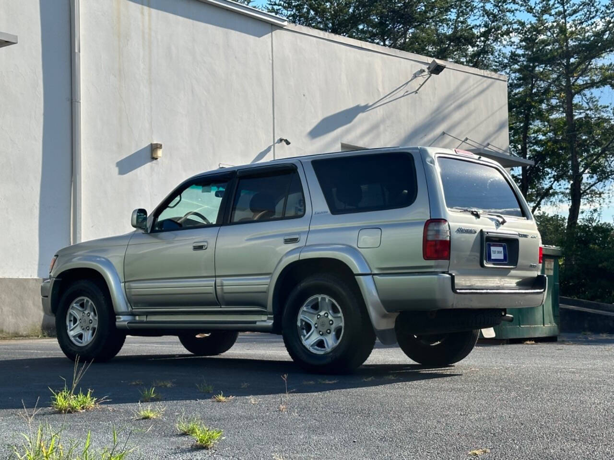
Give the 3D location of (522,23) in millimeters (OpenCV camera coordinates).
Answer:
(9408, -9032, 37938)

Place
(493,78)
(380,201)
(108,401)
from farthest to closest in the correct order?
1. (493,78)
2. (380,201)
3. (108,401)

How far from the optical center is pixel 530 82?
1497 inches

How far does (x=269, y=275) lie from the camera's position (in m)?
8.00

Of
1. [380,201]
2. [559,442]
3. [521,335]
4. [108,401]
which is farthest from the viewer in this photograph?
[521,335]

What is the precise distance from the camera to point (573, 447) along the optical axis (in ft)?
15.0

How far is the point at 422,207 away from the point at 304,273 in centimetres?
140

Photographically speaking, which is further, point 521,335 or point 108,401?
point 521,335

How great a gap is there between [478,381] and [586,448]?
9.26 ft

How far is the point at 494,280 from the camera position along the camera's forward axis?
7.53 metres

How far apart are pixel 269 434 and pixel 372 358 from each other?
5106mm

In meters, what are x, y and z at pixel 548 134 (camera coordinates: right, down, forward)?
(10.67, -4.23, 38.41)

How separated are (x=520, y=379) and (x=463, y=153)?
6.94 ft

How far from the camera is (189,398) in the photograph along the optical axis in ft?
20.8

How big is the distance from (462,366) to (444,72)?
17.3 metres

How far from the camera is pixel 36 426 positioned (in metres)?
5.18

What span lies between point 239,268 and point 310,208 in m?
0.92

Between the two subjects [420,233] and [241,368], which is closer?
[420,233]

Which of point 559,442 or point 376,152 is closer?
point 559,442

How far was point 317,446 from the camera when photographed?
464 centimetres

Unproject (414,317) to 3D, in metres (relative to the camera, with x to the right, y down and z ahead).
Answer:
(0.92, 0.75, 7.46)

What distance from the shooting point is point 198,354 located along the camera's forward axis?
1048 centimetres

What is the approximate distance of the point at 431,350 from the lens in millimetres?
8727
